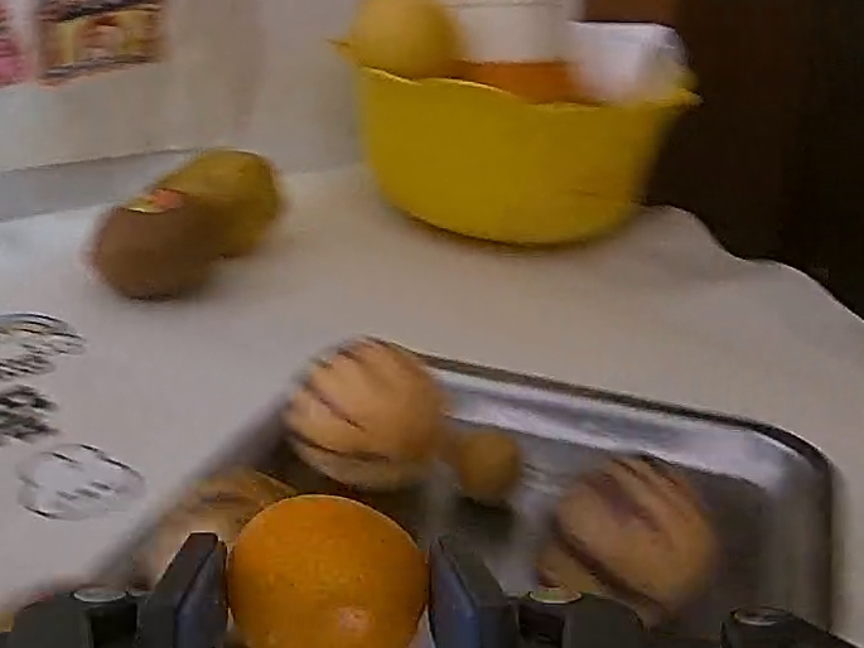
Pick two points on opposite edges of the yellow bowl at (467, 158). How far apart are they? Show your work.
Real size ≈ 16.5 cm
Opposite edges: (364, 152), (652, 168)
Apparent size = sqrt((652 - 364)^2 + (168 - 152)^2) = 288 px
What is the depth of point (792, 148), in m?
0.69
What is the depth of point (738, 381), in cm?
40.9
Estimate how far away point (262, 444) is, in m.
0.32
